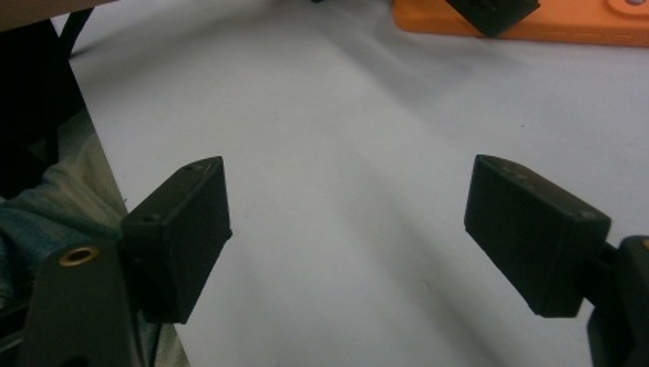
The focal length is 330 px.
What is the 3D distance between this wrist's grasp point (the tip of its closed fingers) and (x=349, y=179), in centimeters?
5.8

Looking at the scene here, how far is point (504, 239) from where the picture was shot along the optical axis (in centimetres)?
8.6

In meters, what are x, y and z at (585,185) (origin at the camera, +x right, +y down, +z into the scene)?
(0.108, 0.001, 0.136)

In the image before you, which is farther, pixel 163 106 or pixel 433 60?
pixel 163 106

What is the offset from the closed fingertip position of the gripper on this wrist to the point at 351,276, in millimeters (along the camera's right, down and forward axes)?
(3, 35, 35)

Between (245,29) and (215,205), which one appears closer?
(215,205)

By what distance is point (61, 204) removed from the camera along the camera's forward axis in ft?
0.824

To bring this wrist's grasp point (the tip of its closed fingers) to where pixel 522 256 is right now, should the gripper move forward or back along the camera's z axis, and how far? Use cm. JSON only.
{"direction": "back", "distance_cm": 3.3}

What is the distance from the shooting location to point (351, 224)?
0.158 m

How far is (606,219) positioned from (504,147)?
0.095 metres

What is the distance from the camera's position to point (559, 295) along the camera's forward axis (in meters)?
0.072

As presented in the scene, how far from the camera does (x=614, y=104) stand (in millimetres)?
148

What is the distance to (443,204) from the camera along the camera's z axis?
15.0cm

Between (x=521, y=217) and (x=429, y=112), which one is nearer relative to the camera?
(x=521, y=217)

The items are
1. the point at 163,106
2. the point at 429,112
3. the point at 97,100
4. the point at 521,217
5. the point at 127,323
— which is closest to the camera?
the point at 127,323

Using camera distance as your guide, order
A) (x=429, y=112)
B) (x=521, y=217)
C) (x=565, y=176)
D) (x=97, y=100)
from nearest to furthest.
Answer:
(x=521, y=217) < (x=565, y=176) < (x=429, y=112) < (x=97, y=100)

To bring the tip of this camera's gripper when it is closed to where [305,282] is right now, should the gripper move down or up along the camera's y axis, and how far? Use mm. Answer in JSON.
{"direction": "down", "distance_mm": 39}

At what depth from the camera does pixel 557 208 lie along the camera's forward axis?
2.71 inches

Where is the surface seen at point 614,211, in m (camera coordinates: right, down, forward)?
(0.114, 0.011, 0.129)

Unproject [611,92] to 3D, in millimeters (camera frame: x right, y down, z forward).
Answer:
(132, -42, 151)

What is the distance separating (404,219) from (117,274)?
118mm

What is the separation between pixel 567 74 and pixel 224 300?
0.200 meters

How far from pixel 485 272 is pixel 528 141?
0.065m

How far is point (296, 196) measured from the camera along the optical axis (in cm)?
17.4

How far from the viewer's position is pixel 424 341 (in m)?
0.128

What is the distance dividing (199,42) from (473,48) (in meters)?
0.200

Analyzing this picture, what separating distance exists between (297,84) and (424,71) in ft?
0.252
